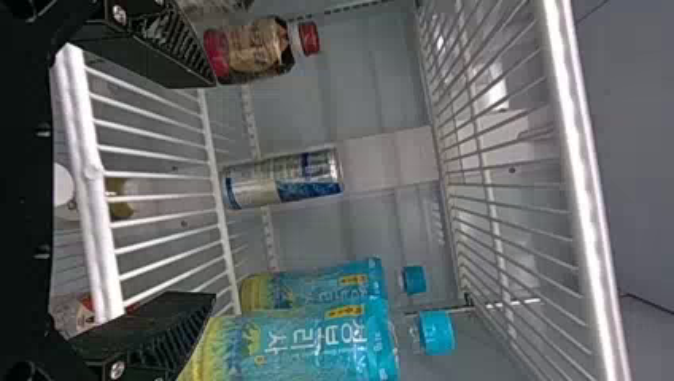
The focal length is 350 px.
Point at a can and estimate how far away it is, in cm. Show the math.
Position in the image: (291, 178)
Edges: (223, 189), (339, 170)
Span in the image = sqrt((339 - 223)**2 + (189 - 170)**2) = 118 px
Actual span ~ 12.8 cm
Distance = focal length * actual span / span in the image = 350 * 12.8 / 118 = 38.0 cm
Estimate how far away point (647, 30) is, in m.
0.355
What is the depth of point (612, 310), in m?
0.180
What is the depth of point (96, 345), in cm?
11.3
